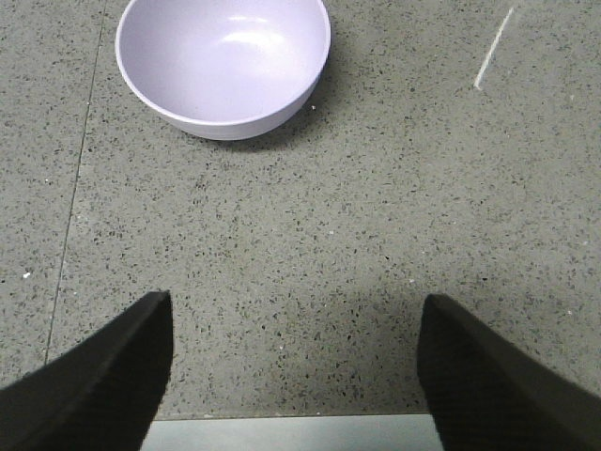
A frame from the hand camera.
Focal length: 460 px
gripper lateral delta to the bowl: 2.0 inches to the left.
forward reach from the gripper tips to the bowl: 10.0 inches.
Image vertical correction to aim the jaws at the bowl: Up.
